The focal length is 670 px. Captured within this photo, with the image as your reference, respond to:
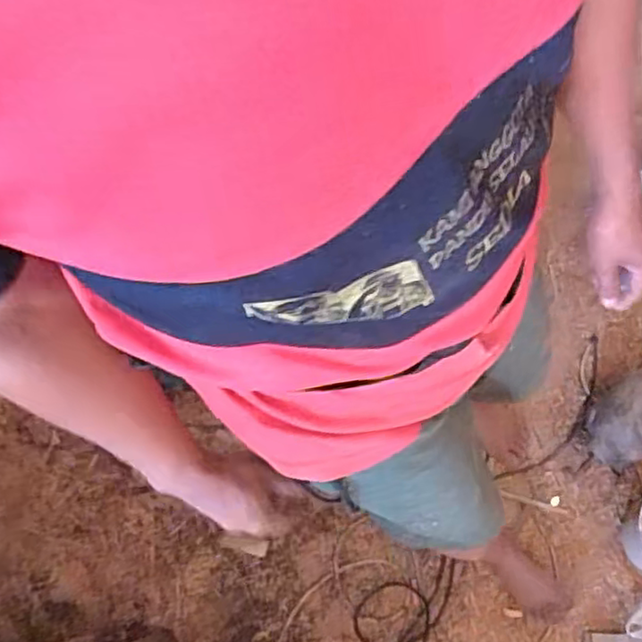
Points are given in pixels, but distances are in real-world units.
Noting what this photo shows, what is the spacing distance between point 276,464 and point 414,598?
90.0cm

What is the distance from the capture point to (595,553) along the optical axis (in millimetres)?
1243

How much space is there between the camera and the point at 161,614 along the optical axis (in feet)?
4.64

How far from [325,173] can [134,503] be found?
4.532ft

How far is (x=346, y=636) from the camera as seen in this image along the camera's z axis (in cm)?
132.3

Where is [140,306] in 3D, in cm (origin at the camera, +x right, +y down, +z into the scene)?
(-8.0, -0.4, 35.2)

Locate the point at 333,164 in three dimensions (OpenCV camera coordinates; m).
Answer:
(0.007, -0.049, 0.230)

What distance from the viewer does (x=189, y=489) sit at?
585 mm

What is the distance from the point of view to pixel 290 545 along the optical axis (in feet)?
4.68

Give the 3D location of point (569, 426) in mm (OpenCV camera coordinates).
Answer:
(530, 228, 1341)

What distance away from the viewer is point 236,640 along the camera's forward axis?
1.39 m

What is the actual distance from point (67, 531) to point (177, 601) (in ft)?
0.83

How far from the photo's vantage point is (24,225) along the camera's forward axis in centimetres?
23.0

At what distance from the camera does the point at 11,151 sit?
8.02 inches

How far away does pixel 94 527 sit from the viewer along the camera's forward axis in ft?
4.81
